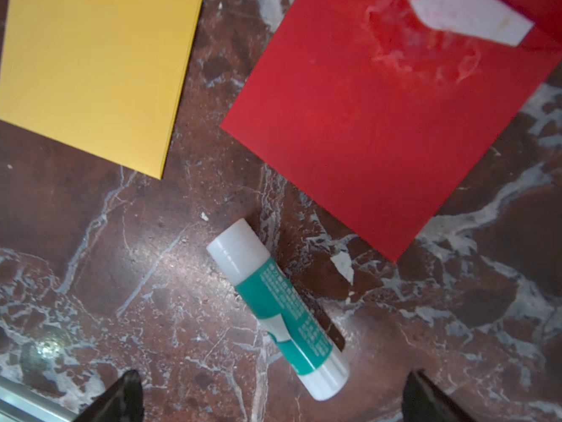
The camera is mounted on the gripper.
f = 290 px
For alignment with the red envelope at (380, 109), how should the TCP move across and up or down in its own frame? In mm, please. Right 50 mm, up 71 mm
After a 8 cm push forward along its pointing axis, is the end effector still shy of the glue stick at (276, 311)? Nope
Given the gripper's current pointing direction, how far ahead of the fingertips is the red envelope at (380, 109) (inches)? 3.1 in
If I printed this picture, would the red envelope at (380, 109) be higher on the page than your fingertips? Yep
